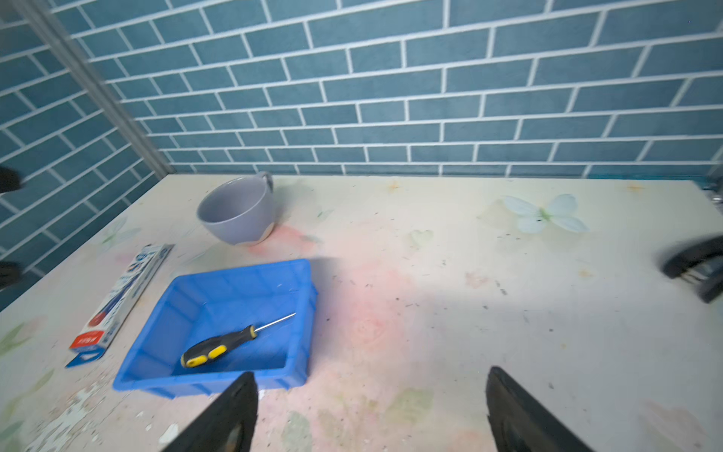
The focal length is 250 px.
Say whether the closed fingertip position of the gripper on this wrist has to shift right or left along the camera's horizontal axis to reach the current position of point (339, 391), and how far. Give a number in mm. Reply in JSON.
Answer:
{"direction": "left", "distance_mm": 30}

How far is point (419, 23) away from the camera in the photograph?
376 millimetres

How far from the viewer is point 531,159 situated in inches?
18.39

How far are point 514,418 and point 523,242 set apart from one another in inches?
13.87

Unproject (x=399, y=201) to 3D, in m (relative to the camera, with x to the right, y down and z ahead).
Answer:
(0.062, -0.058, 0.479)

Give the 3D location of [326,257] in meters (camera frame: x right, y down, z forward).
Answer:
(-0.066, 0.036, 0.417)

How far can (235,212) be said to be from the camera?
471 millimetres

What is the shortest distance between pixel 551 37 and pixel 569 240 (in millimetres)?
262

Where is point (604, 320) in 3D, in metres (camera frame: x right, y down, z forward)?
(0.268, 0.090, 0.285)

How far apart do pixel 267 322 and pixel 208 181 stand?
1.639ft

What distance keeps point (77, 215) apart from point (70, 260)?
9.4 cm

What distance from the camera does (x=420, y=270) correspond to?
0.369m

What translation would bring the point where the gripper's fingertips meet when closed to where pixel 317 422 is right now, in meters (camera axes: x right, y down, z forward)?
(-0.051, 0.133, 0.171)

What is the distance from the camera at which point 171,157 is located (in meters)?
0.731

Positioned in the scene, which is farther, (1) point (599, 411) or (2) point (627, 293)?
(2) point (627, 293)

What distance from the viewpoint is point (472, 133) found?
0.465 meters

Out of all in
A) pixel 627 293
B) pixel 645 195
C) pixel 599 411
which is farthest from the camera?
pixel 645 195

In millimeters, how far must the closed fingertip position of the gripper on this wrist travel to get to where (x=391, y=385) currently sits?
211

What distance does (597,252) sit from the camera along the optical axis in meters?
0.342

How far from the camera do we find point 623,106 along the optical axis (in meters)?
0.375

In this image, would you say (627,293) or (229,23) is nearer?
(627,293)

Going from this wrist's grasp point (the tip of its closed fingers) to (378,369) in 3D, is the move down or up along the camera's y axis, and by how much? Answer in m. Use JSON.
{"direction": "down", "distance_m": 0.093}

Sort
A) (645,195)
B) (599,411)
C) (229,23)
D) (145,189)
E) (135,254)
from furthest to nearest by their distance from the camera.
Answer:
(145,189) > (135,254) > (229,23) > (645,195) > (599,411)

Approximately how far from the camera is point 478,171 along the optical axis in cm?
51.3

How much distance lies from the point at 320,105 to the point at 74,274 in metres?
0.586

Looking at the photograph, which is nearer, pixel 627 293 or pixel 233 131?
pixel 627 293

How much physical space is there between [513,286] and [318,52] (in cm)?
46.3
